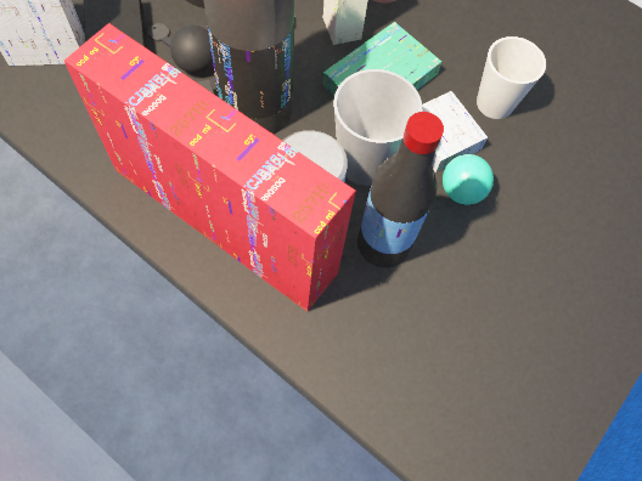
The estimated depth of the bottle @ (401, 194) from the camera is 56 cm.
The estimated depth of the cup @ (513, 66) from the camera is 77 cm.
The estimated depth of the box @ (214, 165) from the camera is 52 cm.
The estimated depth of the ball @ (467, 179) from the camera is 70 cm.
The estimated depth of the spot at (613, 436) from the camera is 62 cm.
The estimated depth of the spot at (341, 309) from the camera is 68 cm.
